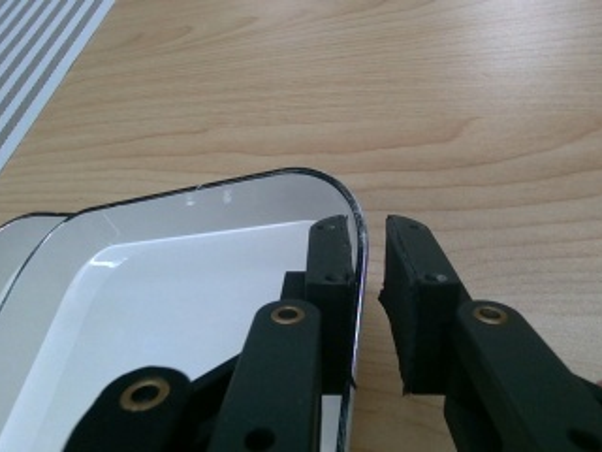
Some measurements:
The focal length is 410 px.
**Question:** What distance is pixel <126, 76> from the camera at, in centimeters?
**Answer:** Estimated at 27.7 centimeters.

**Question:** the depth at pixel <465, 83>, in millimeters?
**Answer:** It's roughly 182 millimeters from the lens.

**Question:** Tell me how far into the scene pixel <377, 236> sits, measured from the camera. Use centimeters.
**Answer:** Estimated at 15.9 centimeters.

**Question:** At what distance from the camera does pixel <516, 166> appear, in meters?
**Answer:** 0.154 meters.

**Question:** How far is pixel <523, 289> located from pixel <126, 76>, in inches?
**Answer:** 10.5 inches

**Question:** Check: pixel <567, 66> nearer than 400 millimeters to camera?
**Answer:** yep

